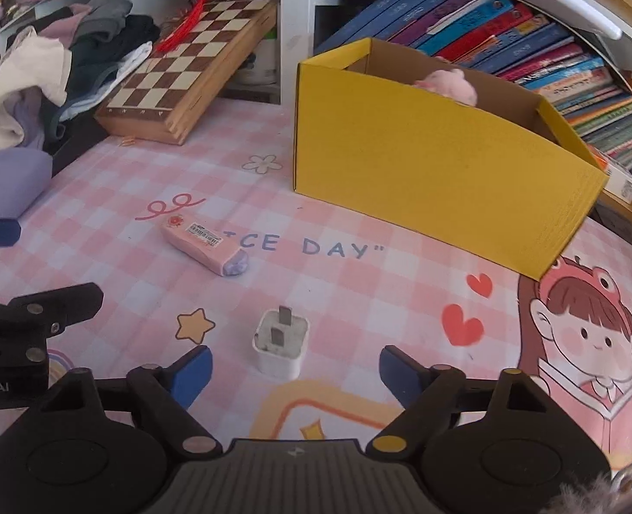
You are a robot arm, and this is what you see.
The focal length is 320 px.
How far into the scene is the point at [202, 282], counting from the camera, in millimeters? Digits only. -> 213
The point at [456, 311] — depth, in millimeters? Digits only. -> 214
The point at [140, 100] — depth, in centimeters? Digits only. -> 32
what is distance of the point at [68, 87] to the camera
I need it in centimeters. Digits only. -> 29
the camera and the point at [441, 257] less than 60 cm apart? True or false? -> true
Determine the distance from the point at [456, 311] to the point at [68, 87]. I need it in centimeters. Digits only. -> 51
